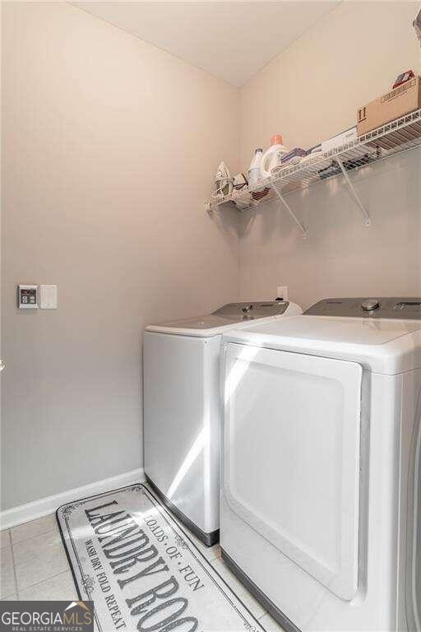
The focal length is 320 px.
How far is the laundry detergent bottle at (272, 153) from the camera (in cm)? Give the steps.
Endpoints: (282, 137), (262, 177)
True size ~ 27.0 cm
Size in pixels = sqrt((282 - 262)**2 + (177 - 137)**2) = 45 px
Distance from the camera = focal length * true size / size in pixels = 320 * 27.0 / 45 = 192.0 cm
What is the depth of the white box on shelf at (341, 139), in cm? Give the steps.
Endpoints: (321, 150), (356, 132)
True size ~ 18.6 cm
Size in pixels = sqrt((356 - 321)**2 + (150 - 132)**2) = 39 px
Distance from the camera = focal length * true size / size in pixels = 320 * 18.6 / 39 = 152.6 cm
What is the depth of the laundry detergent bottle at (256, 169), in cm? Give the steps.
Endpoints: (256, 149), (253, 185)
True size ~ 22.5 cm
Size in pixels = sqrt((256 - 253)**2 + (185 - 149)**2) = 36 px
Distance from the camera = focal length * true size / size in pixels = 320 * 22.5 / 36 = 200.0 cm
